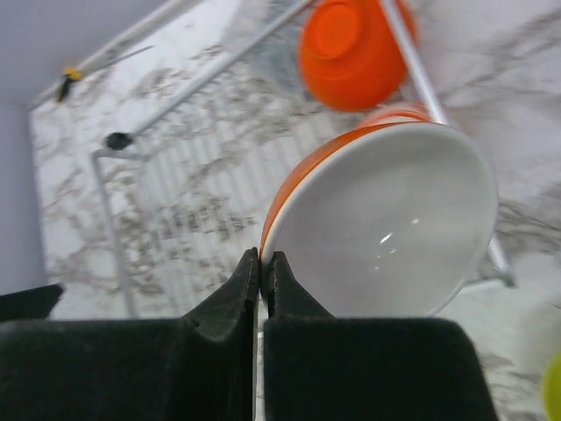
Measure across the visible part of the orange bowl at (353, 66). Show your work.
True span ≈ 8.4 cm
Edges: (302, 73), (392, 35)
Apparent span = √((392 − 302)² + (73 − 35)²) = 98 px
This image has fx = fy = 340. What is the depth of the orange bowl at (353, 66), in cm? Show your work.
Depth = focal length × true span / apparent span = 340 × 8.4 / 98 = 29.1 cm
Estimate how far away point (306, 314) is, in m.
0.079
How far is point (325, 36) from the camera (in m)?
0.283
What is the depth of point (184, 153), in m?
0.514
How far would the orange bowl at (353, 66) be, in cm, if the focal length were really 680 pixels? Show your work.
Depth = focal length × true span / apparent span = 680 × 8.4 / 98 = 58.3 cm
